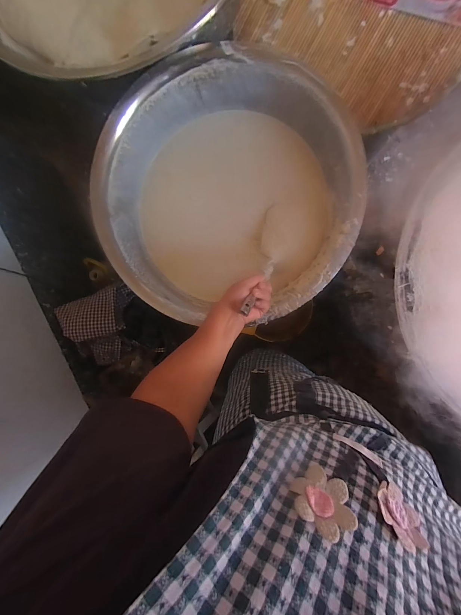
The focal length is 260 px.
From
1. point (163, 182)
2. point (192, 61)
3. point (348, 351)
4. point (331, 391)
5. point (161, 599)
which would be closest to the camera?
point (161, 599)

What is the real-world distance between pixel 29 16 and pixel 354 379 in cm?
138.0

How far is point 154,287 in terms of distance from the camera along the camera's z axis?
0.574m

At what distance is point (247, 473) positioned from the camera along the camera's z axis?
0.556 feet

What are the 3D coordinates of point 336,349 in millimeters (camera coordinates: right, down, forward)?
(444, 177, 1095)

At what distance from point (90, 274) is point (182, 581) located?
0.986 m

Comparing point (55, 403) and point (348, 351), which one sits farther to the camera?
point (348, 351)

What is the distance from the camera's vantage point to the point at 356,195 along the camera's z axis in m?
0.517

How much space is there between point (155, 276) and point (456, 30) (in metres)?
0.887

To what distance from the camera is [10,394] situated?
570 millimetres

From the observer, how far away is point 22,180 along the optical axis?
0.994 m

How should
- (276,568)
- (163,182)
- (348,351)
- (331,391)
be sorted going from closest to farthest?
(276,568) < (331,391) < (163,182) < (348,351)

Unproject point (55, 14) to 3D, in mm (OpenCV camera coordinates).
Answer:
(-356, -595, 527)

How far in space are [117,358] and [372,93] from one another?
1.001m

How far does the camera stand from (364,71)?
0.628 m

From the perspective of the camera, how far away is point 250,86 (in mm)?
560

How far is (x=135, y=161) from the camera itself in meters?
0.603

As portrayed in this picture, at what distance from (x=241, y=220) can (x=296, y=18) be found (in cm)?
50.8

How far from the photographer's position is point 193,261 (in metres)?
0.689

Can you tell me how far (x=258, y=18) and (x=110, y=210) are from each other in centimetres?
61.9

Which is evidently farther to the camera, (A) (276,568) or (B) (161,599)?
(A) (276,568)

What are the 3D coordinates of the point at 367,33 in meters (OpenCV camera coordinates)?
(0.327, -0.655, 0.621)
